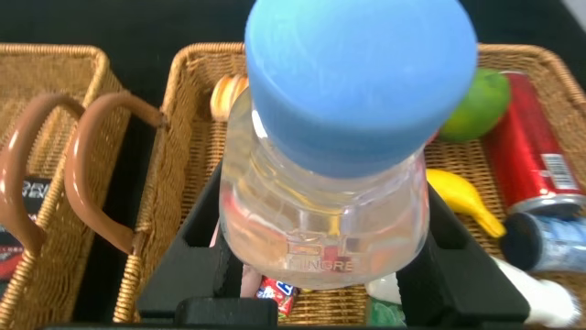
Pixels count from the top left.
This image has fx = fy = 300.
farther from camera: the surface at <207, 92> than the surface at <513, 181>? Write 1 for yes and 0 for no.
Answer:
1
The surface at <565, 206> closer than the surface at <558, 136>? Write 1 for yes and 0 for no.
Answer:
1
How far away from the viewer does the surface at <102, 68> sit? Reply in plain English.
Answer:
The depth is 301 mm.
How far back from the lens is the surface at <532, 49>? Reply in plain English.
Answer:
328 mm or so.
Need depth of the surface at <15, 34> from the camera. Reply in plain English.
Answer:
408 mm or so.
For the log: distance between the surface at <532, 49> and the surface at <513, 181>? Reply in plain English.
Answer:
I'd say 167 mm.
